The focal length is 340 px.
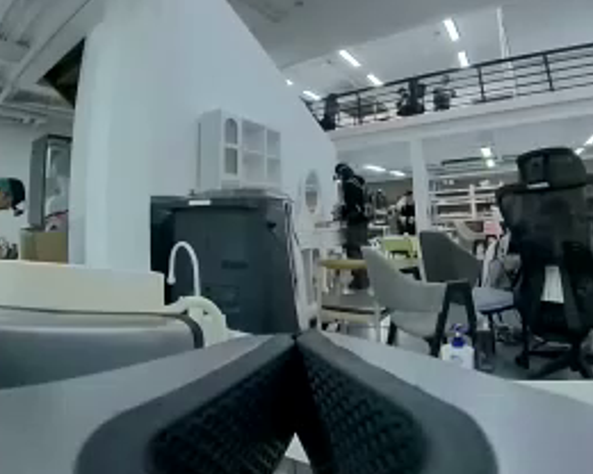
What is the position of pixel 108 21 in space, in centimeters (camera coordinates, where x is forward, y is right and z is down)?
(149.7, -103.6, -112.9)

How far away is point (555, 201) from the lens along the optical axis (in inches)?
48.81

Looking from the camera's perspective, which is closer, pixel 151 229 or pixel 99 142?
pixel 99 142

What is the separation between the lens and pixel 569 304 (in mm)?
1238

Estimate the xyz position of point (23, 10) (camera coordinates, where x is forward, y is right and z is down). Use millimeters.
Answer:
(2006, -2285, -1764)

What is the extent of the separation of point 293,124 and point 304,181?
0.787 m

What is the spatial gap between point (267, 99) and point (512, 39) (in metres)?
4.799

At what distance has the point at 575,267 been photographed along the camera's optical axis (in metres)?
1.234

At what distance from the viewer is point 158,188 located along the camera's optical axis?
8.596ft

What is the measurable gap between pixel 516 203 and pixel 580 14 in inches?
233.40

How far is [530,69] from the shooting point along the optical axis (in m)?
4.872

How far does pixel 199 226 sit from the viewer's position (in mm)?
1701

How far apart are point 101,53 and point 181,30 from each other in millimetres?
1598

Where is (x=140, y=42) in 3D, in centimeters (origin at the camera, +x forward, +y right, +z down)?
(156.5, -85.1, -101.9)

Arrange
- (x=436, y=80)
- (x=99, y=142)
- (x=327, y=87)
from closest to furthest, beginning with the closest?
(x=99, y=142) < (x=436, y=80) < (x=327, y=87)

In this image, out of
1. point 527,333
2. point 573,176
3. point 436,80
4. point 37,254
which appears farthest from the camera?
point 436,80

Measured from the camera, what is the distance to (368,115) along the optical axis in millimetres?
6897

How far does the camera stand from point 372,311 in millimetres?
1782

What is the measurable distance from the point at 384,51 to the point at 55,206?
7023 mm

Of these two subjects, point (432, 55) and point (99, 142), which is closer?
point (99, 142)

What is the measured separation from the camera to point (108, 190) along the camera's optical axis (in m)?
1.491

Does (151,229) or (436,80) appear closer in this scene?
(151,229)

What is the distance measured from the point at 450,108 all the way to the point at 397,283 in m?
5.704
